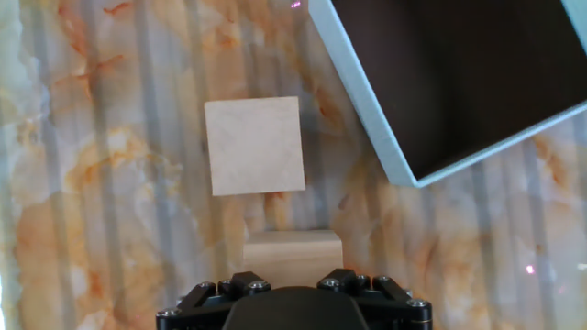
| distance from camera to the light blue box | 265 millimeters |
